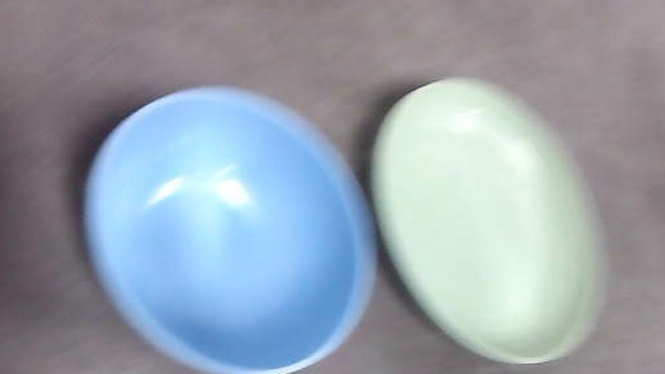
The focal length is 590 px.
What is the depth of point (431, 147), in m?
0.41
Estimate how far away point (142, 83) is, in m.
0.32
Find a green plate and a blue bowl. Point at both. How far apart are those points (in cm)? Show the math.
Green plate: pixel (489, 216), depth ≈ 42.4 cm
Blue bowl: pixel (231, 233), depth ≈ 31.9 cm
Gap across the image ≈ 17.8 cm
Depth gap = 42.4 - 31.9 = 10.5 cm
Straight-line distance = √(gap across the image² + depth gap²) = √(17.8² + 10.5²) = 20.7 cm
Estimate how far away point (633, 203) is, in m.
0.53
